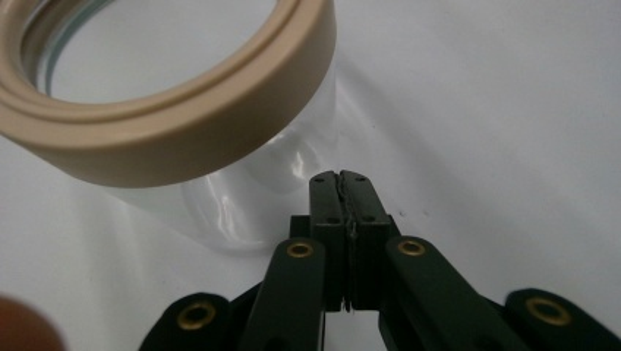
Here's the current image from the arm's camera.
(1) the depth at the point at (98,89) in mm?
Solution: 184
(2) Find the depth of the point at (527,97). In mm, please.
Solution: 157
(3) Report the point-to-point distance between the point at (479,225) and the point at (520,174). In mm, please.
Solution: 32
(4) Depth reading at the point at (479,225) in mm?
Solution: 134
